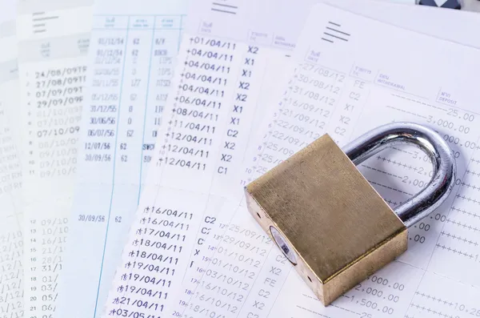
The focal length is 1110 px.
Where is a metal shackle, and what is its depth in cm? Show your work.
Position in the image: (425, 145)
Opposite edges: (374, 129), (446, 197)
Span in the image = √((446 - 374)² + (197 - 129)²) = 99 px
True span ≈ 3.6 cm
Depth = focal length × true span / span in the image = 1110 × 3.6 / 99 = 40.4 cm
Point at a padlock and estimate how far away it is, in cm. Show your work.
Position in the image: (344, 207)
Opposite edges: (275, 241), (451, 153)
Span in the image = √((451 - 275)² + (241 - 153)²) = 197 px
True span ≈ 7.0 cm
Depth = focal length × true span / span in the image = 1110 × 7.0 / 197 = 39.4 cm
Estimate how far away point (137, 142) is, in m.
0.46
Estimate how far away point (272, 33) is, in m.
0.46
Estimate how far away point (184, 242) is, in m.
0.42
